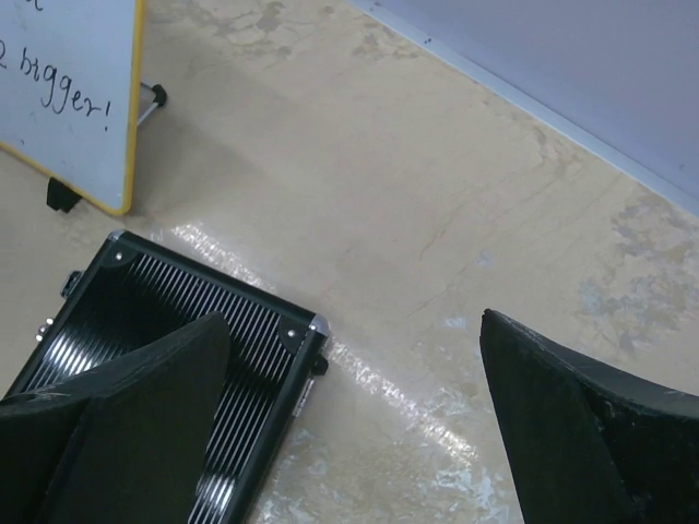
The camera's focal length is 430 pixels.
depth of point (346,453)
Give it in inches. 14.5 inches.
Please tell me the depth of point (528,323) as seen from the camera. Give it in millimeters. 407 millimeters.
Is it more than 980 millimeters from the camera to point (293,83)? Nope.
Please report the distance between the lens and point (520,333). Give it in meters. 0.120 meters.
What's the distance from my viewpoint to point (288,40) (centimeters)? 50.0 centimeters.
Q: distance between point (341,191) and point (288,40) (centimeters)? 20.6 centimeters.
